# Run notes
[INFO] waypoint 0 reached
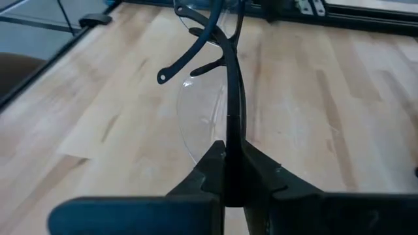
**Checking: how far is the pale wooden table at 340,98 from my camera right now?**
303 mm

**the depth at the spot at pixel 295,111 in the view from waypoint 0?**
282 mm

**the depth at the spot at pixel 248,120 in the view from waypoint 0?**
268 mm

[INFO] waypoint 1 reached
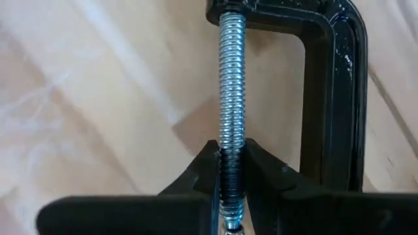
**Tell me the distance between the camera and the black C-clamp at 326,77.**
99 mm

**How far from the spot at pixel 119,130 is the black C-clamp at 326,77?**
115 mm

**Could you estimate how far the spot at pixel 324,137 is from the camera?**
99 mm

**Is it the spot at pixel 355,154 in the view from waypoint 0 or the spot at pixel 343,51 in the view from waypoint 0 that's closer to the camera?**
The spot at pixel 355,154 in the view from waypoint 0

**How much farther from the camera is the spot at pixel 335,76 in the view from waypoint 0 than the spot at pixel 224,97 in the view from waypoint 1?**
236 mm

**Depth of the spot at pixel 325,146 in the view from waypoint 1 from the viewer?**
99 mm

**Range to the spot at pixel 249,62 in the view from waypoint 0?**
350 mm

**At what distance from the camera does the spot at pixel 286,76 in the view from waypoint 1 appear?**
133 mm

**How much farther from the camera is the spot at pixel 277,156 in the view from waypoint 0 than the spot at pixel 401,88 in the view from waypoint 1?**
95 mm

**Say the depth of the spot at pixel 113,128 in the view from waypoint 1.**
125 mm

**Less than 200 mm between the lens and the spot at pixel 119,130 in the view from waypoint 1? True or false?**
True

